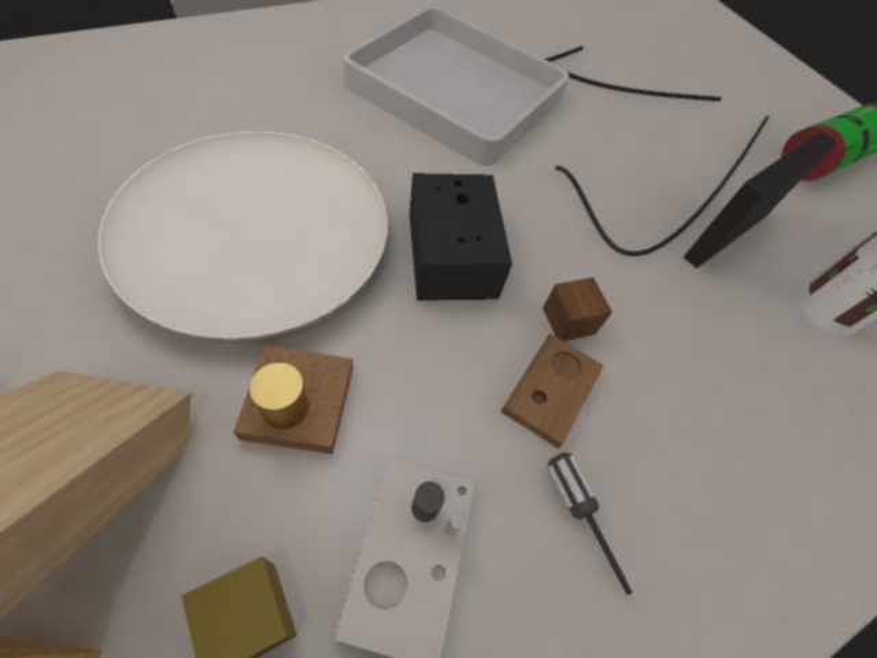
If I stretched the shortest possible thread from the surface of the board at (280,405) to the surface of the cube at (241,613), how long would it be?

80 mm.

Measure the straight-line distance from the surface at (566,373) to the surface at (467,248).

138 mm.

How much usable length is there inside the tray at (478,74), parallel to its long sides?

213 mm.

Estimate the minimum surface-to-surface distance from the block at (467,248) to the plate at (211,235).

25 mm.

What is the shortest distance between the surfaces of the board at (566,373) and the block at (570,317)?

4 mm.

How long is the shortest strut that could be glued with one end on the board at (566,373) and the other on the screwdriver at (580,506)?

7 mm.

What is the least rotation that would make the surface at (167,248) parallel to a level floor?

0°.

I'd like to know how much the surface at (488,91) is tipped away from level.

0°.

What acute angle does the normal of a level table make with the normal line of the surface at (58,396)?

44°.

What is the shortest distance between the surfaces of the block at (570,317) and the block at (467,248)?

42 mm.

